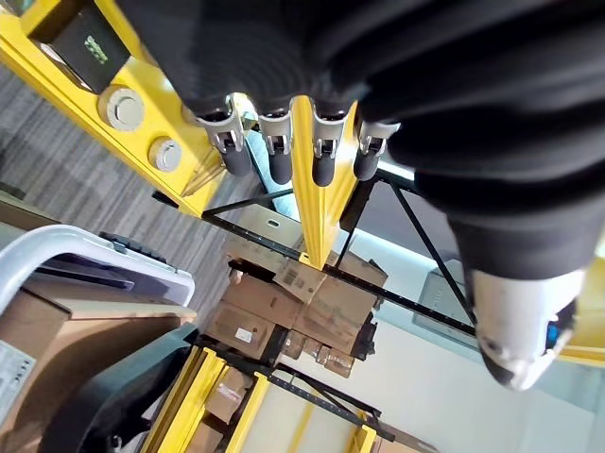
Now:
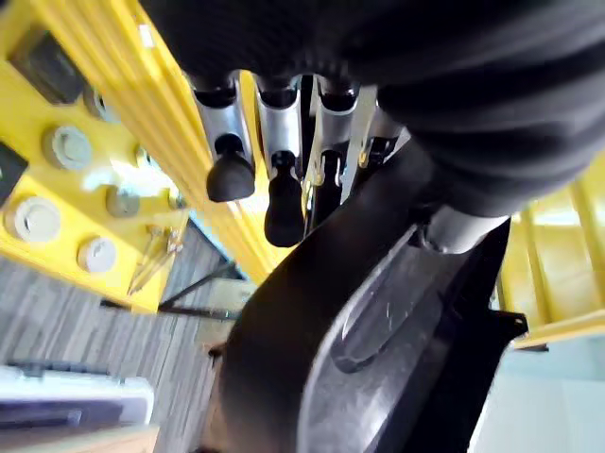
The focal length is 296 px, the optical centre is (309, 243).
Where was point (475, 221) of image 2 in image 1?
moved
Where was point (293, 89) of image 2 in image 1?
on the gripper
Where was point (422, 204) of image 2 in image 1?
moved
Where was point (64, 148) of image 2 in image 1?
hidden
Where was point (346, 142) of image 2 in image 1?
moved
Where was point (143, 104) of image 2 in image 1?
hidden
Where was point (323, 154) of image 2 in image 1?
moved
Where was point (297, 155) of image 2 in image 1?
moved
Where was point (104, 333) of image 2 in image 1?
[151, 220]
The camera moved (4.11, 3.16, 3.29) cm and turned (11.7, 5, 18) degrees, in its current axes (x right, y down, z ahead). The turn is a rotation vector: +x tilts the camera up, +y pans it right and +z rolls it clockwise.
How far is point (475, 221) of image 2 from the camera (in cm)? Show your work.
Same point in image 1: it moved, so can't triangulate
Estimated depth ≈ 8.1 cm
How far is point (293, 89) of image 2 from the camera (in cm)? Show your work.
Same point in image 1: it moves with the camera, so can't triangulate
Estimated depth ≈ 10.1 cm
